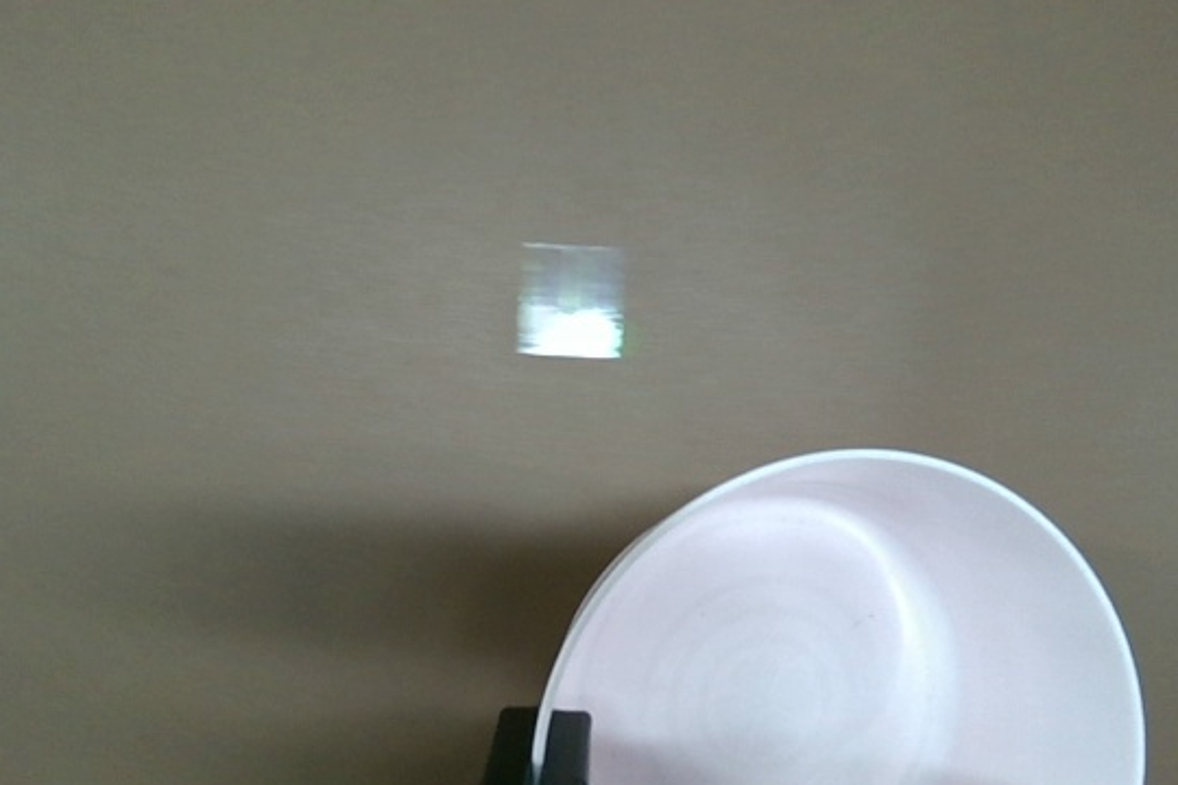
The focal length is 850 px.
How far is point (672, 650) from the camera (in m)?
0.191
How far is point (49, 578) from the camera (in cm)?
21.2
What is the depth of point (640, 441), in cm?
21.8
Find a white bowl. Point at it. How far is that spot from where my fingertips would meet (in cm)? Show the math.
Where the fingertips would meet: pixel (542, 760), depth ~ 16.4 cm
White bowl: pixel (858, 659), depth ~ 19.5 cm
Forward = object depth - fingertip depth = 19.5 - 16.4 = 3.1 cm
Right of the fingertips ~ 7.1 cm
Down from the fingertips ~ -1.2 cm
Total distance = sqrt(forward**2 + right**2 + down**2) = sqrt(3.1**2 + 7.1**2 + (-1.2)**2) = 7.8 cm
